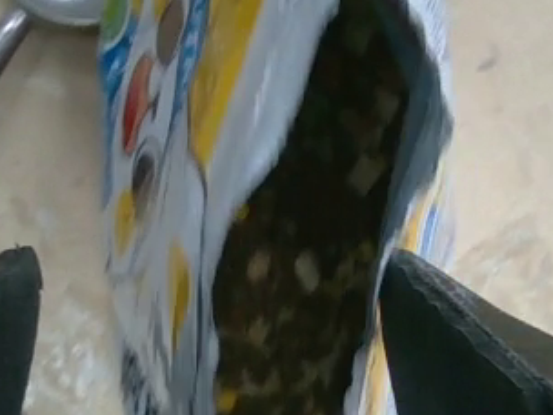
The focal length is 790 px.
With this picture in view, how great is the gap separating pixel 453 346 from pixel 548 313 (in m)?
0.43

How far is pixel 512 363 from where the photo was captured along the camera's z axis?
9.5 cm

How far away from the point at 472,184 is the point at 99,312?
234mm

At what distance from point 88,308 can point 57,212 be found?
0.177ft

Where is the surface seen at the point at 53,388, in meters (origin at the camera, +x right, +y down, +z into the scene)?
(-0.118, 0.095, 0.413)

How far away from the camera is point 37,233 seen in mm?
404

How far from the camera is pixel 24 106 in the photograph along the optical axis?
0.40 metres

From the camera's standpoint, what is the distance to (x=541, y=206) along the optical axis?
50.6cm

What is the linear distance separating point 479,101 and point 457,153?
0.04m

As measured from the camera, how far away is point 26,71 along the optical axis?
39.6 centimetres

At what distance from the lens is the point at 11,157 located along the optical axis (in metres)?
0.40

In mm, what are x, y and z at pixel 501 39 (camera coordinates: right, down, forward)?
(136, -103, 488)

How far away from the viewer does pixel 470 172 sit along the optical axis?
1.599 ft

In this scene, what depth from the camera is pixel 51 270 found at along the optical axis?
1.340 feet

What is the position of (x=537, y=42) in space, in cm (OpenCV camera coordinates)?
(16.0, -10.2, 49.7)

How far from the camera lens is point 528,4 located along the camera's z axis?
49.3 centimetres
